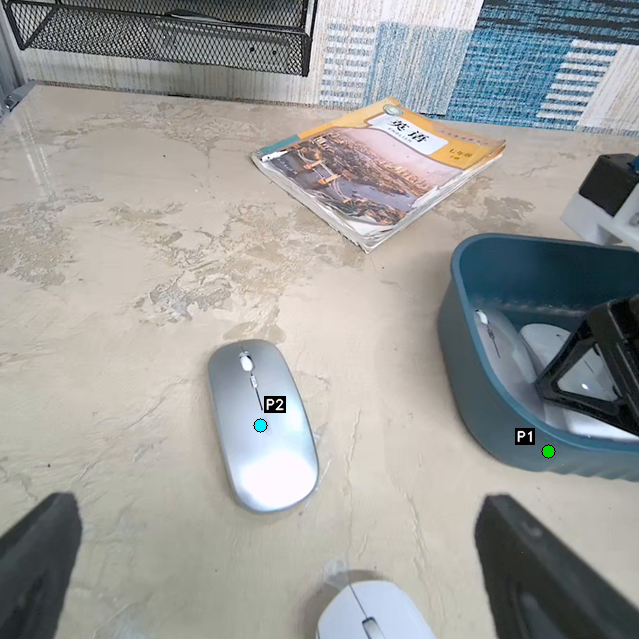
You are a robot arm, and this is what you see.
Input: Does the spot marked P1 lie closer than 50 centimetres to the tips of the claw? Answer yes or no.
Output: Yes
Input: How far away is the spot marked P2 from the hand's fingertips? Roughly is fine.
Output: 16 centimetres
